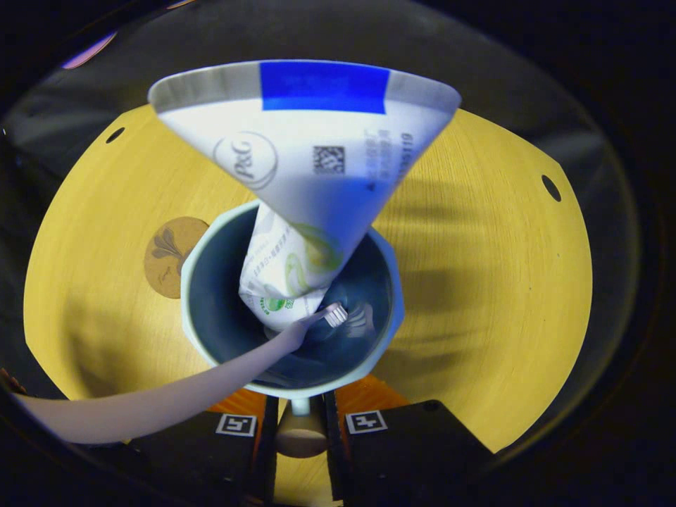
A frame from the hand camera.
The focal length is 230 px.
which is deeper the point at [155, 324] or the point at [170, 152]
the point at [170, 152]

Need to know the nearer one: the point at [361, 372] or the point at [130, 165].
the point at [361, 372]

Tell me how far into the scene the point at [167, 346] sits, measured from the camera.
approximately 16.1 cm

